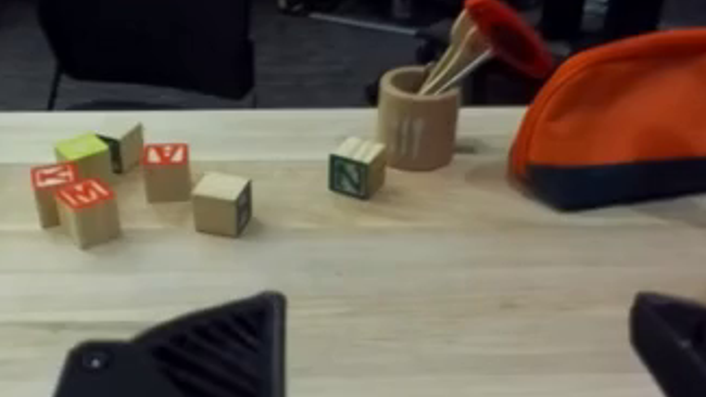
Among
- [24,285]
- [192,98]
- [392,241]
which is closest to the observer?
[24,285]

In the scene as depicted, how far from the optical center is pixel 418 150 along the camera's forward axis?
582 mm

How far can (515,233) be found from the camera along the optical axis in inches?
20.79

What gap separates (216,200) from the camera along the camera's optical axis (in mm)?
499

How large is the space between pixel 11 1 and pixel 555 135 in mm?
3513

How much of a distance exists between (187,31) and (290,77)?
1428mm

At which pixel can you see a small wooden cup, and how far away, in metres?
(422, 118), 0.569 metres

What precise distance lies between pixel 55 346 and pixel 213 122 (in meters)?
0.275

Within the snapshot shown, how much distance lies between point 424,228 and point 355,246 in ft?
0.168

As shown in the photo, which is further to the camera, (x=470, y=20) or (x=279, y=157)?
(x=279, y=157)

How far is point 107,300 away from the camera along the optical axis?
0.450m

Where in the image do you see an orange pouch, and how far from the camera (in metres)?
[676, 109], 0.559 metres

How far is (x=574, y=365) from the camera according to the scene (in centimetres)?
42.4

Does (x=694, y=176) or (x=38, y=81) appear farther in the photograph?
(x=38, y=81)

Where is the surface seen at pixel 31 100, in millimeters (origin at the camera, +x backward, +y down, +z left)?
(-2668, -338, 1110)

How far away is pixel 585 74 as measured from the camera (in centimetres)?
53.2

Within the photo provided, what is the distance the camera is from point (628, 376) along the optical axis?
420 millimetres

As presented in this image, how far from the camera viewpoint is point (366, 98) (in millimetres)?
2748

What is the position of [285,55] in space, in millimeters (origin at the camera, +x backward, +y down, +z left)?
(-3043, -545, 261)
